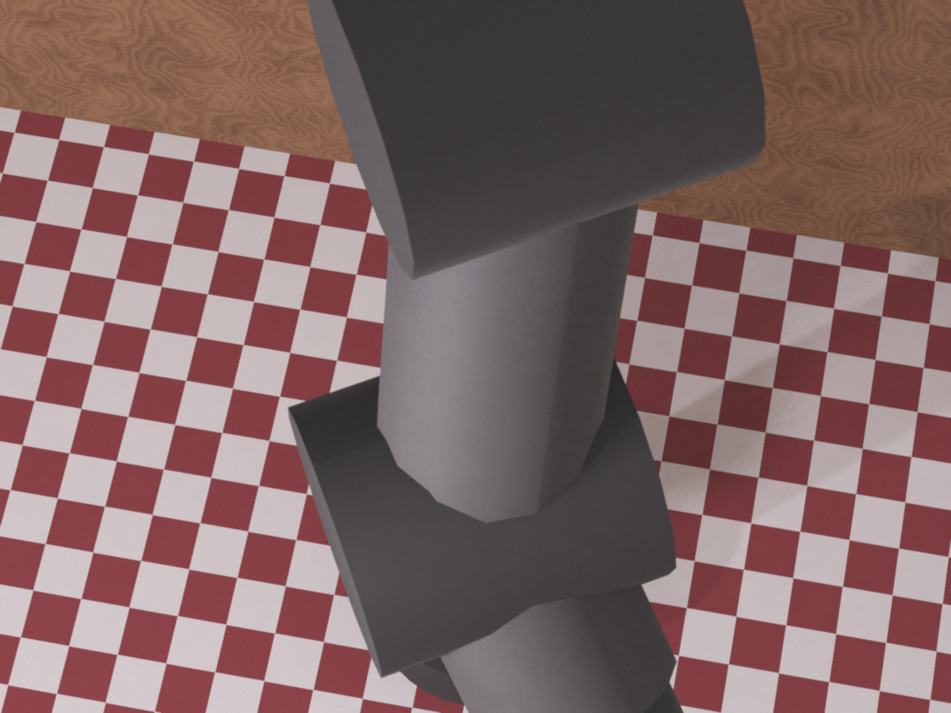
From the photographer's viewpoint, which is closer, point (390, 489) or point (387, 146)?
point (387, 146)

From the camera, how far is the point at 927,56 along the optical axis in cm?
110.8

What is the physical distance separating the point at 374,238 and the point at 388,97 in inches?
28.20

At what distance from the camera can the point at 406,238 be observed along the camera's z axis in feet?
1.950

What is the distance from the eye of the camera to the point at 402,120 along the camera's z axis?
0.575 meters

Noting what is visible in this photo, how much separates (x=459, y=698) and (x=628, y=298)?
0.712 feet

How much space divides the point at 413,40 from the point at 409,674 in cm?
64.9

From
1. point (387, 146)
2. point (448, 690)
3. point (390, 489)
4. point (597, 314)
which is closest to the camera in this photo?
point (387, 146)

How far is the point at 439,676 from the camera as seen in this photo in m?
1.171

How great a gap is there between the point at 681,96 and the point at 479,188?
49mm

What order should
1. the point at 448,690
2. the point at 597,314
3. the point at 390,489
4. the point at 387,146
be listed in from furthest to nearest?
the point at 448,690 → the point at 390,489 → the point at 597,314 → the point at 387,146

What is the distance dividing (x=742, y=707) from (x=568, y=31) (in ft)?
2.183

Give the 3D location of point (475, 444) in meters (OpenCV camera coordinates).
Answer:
(0.000, 0.022, 0.675)

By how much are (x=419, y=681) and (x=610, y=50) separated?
0.646 meters

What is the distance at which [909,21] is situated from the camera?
1.085 metres

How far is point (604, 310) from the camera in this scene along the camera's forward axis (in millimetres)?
653

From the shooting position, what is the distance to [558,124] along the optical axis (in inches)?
22.97

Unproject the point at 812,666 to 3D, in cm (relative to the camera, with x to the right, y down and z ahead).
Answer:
(15.3, 14.1, 120.3)

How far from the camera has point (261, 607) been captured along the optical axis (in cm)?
122.0

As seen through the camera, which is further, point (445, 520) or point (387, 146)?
point (445, 520)

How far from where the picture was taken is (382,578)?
0.694m

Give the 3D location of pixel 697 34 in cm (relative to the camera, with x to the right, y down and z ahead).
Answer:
(4.9, -7.1, 58.3)
